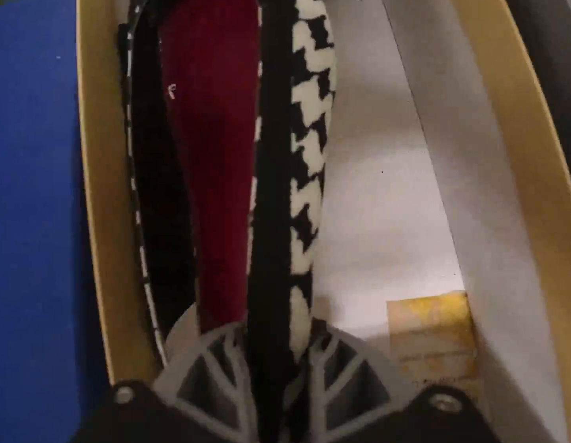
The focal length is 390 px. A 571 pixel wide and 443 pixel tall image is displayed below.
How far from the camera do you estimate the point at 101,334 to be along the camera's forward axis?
130mm

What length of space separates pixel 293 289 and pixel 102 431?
5.3cm

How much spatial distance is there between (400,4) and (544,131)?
12.8cm

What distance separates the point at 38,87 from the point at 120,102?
35 millimetres

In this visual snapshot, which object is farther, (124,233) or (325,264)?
(325,264)

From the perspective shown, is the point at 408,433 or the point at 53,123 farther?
the point at 53,123

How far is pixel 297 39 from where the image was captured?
0.314 ft

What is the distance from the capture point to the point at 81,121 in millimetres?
127

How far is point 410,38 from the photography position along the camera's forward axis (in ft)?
0.641

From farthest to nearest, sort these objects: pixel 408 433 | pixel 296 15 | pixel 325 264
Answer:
pixel 325 264, pixel 296 15, pixel 408 433

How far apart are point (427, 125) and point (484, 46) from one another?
73mm

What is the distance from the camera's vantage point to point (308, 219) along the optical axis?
0.327 ft

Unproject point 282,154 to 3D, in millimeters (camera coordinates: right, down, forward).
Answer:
(-1, -17, 97)

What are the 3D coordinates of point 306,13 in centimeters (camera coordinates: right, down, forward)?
(0.5, -5.4, 9.6)

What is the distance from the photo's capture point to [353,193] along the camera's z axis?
0.211 metres

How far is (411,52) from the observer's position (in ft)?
0.654

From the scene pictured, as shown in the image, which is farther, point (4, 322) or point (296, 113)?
point (4, 322)

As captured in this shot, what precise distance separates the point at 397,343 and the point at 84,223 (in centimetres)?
15.8

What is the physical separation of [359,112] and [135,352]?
0.547 ft

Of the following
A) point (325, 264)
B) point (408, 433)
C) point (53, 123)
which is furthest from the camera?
point (325, 264)

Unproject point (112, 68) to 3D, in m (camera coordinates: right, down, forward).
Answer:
(-0.071, -0.063, 0.151)

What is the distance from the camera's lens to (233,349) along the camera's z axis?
10.1 centimetres

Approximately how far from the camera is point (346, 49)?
219 mm
